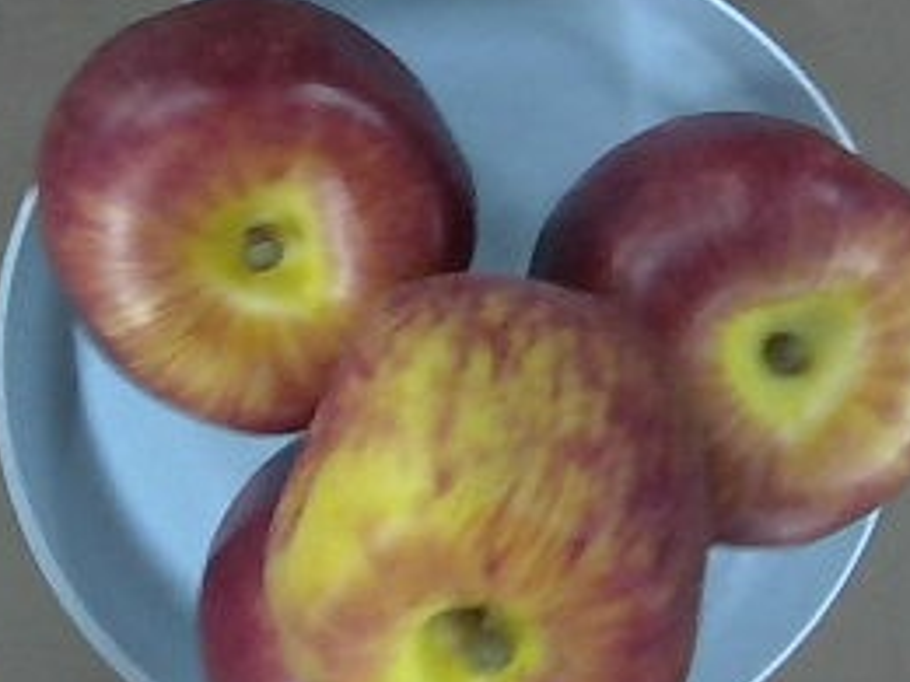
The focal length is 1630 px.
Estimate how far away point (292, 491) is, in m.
0.232
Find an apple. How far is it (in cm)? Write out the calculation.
Position in the image: (250, 173)
Edges: (99, 337), (386, 50)
Apparent size = √((386 − 99)² + (337 − 50)²) = 406 px
Physical size ≈ 6.8 cm
Distance = focal length × physical size ÷ apparent size = 1630 × 6.8 ÷ 406 = 27.3 cm
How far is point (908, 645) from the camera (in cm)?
35.3
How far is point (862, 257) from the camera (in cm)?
26.8
